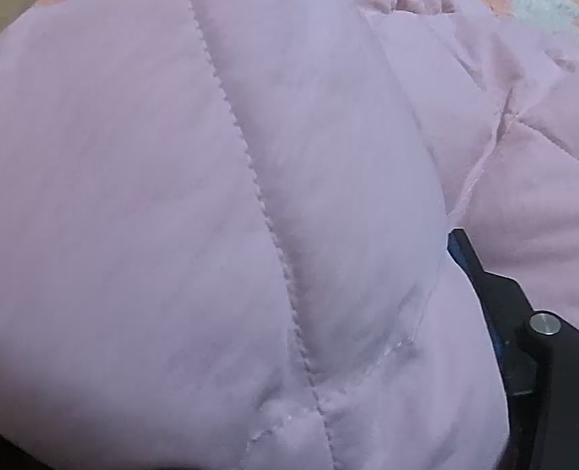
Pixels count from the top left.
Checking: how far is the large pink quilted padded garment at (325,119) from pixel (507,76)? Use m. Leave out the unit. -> 0.105
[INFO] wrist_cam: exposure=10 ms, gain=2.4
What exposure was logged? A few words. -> 10 ms
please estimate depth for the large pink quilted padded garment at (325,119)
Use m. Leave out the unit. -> 0.066
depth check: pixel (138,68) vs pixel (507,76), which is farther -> pixel (507,76)
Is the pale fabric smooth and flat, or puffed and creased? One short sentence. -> The fabric is puffed up and creased.
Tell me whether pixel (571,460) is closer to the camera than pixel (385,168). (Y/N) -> Y
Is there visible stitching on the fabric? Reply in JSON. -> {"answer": "yes"}
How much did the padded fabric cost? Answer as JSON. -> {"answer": "can't tell from the photo"}
